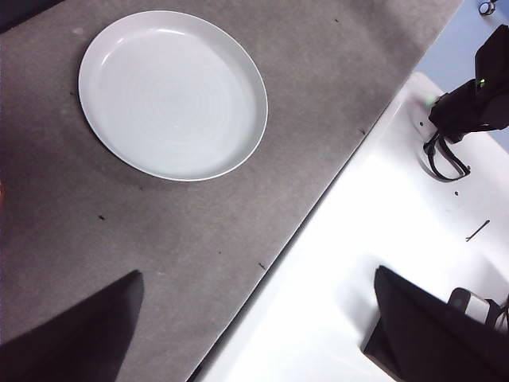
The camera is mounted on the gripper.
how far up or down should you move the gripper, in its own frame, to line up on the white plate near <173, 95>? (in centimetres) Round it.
Up 3 cm.

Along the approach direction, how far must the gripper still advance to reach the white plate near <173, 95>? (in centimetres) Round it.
28 cm.

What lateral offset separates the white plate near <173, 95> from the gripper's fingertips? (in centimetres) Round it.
Left 9 cm.

